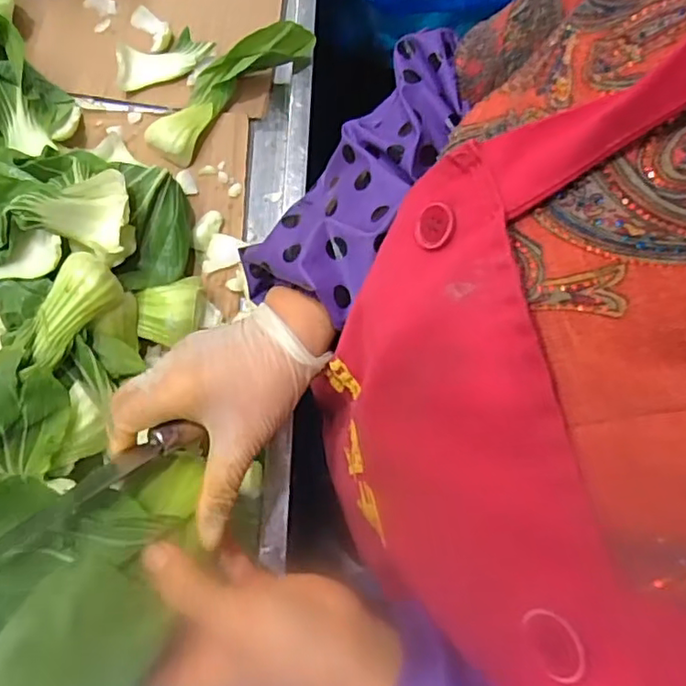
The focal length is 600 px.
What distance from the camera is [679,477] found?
195mm

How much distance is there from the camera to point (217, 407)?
33.6 cm

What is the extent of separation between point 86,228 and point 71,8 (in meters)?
0.267

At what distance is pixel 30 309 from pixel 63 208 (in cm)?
7.8

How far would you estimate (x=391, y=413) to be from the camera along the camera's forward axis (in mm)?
266

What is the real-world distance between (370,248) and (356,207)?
38 millimetres

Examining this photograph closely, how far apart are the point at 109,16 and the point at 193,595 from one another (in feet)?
1.658

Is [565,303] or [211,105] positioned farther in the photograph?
[211,105]

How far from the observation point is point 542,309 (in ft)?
0.752

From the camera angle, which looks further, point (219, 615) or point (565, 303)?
point (219, 615)

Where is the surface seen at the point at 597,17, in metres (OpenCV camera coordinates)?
(0.088, -0.116, 0.217)

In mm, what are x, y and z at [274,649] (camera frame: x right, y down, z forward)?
(-36, 137, 311)

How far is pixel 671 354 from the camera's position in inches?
7.93

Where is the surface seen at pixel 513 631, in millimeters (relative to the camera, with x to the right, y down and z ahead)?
(49, 87, 228)

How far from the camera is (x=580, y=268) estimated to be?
0.224 metres

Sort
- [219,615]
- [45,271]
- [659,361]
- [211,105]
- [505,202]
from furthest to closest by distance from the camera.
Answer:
[211,105] → [45,271] → [219,615] → [505,202] → [659,361]

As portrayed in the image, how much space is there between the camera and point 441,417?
0.801 ft

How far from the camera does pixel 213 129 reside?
504 millimetres

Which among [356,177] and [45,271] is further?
[45,271]

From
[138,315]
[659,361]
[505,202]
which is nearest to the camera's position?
[659,361]

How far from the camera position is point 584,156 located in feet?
0.686

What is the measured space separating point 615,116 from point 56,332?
35.0 centimetres

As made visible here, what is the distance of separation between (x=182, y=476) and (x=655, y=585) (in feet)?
0.745
